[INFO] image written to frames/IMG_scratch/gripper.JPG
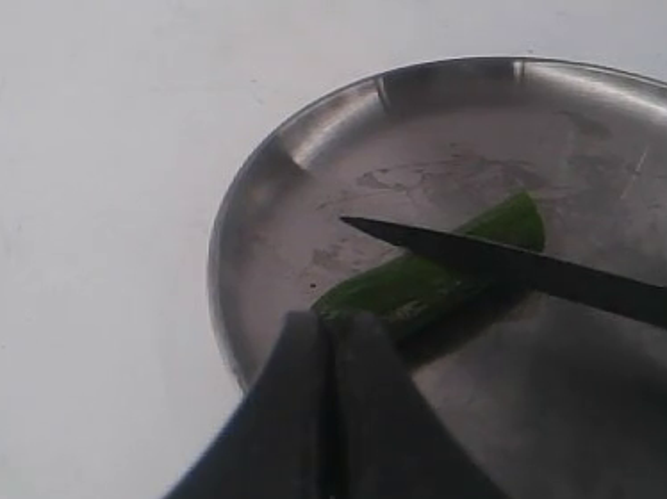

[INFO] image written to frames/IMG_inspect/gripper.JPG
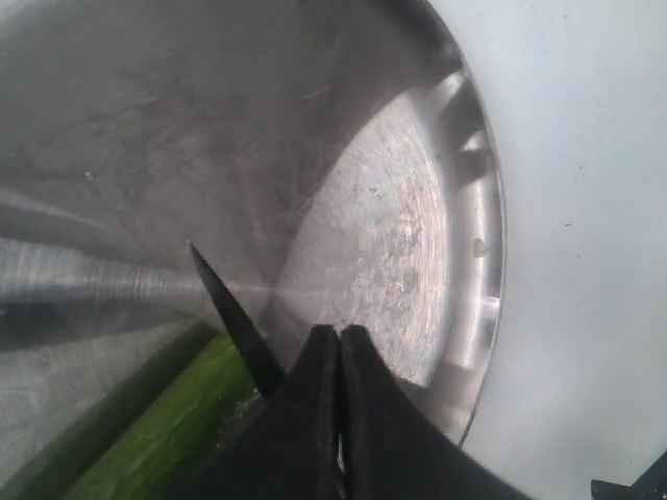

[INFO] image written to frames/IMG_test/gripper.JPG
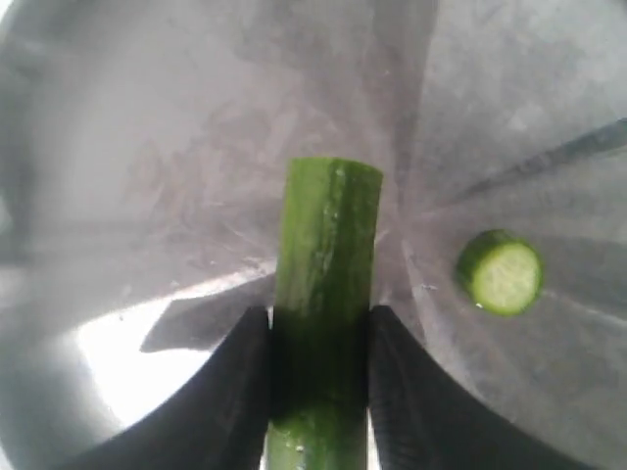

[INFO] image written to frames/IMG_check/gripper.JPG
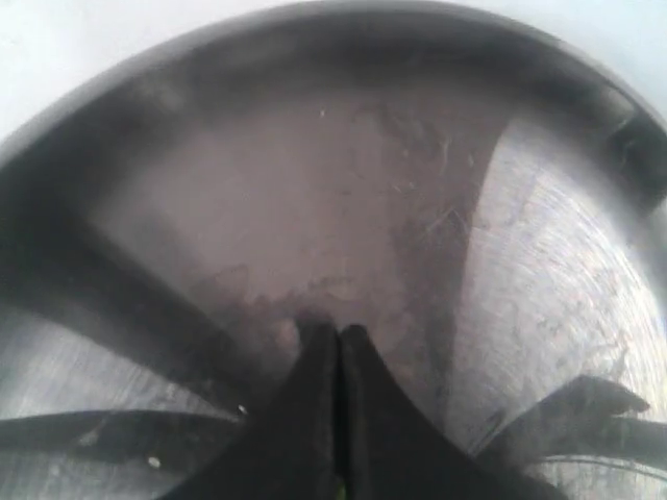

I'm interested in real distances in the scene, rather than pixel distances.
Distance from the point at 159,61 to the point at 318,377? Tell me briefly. Approximately 80mm.
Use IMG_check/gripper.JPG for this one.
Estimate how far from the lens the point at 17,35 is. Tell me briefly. It's 108mm away.
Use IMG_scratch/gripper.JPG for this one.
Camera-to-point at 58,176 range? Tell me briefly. I'd say 359mm.
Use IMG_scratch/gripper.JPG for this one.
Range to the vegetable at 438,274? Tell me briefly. Depth: 312mm.
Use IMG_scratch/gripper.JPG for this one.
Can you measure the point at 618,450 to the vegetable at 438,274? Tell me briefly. Approximately 78mm.
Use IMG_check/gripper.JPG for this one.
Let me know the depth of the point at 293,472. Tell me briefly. Approximately 64mm.
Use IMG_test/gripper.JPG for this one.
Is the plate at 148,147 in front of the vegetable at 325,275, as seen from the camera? No.
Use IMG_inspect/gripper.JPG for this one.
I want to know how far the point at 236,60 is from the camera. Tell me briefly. It's about 173mm away.
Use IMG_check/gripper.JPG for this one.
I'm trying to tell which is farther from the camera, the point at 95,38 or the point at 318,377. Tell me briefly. The point at 95,38 lies farther out.
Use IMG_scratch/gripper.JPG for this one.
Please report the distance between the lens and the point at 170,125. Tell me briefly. 389mm.
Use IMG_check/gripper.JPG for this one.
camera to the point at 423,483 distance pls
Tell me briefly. The point at 423,483 sits about 61mm away.
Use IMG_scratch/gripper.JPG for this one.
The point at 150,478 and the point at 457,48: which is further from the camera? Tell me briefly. I'd go with the point at 457,48.
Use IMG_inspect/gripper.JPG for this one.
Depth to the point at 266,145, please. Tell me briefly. Depth: 185mm.
